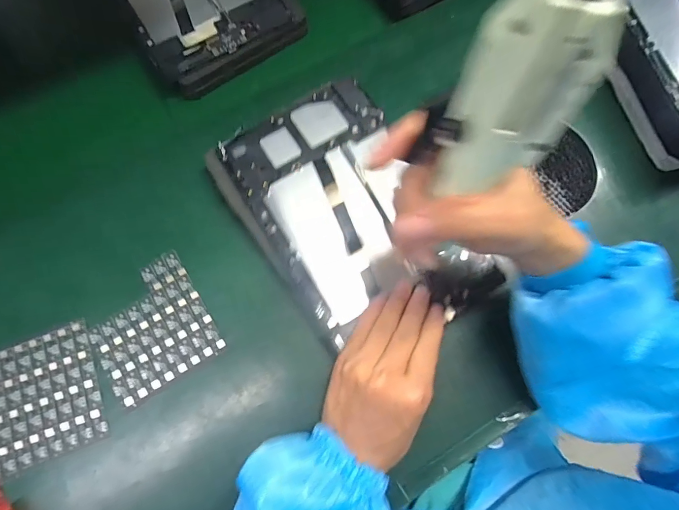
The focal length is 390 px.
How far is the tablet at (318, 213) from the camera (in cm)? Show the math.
Endpoints: (207, 151), (344, 346)
Real size ≈ 20.6 cm
Size in pixels = sqrt((344 - 207)^2 + (346 - 151)^2) = 238 px
Distance from the camera = focal length * real size / size in pixels = 390 * 20.6 / 238 = 33.8 cm
